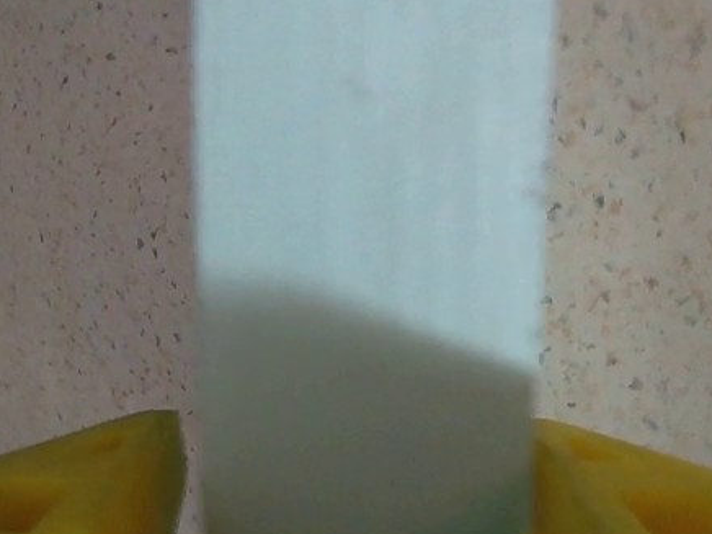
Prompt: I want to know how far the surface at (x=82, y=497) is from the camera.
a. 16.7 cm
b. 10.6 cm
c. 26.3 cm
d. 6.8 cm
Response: d

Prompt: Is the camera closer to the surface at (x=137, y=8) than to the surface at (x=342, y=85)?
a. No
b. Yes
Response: a

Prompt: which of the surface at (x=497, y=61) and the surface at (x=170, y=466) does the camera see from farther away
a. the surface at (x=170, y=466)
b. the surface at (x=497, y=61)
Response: a

